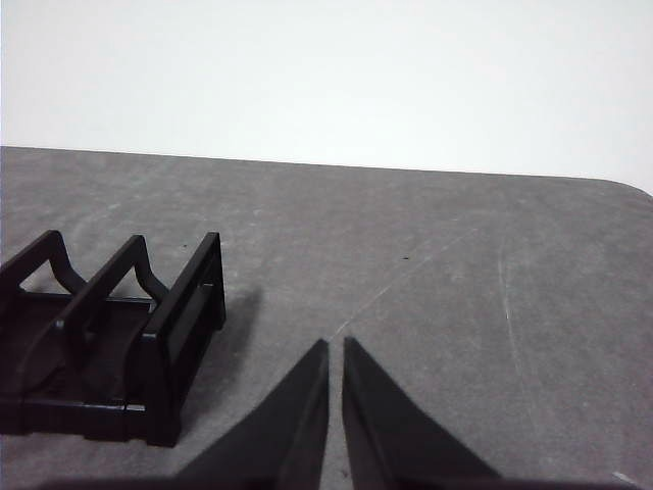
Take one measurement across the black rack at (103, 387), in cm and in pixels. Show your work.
True span ≈ 10.8 cm
Edge pixels: (110, 439), (113, 257)
Span in the image = √((113 − 110)² + (439 − 257)²) = 182 px
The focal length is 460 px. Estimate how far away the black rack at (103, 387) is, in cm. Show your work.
Depth = focal length × true span ÷ span in the image = 460 × 10.8 ÷ 182 = 27.3 cm
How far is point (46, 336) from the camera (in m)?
0.30
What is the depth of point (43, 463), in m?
0.25
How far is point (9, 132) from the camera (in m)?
0.73
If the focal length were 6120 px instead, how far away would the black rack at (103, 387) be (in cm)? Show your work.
Depth = focal length × true span ÷ span in the image = 6120 × 10.8 ÷ 182 = 363.2 cm
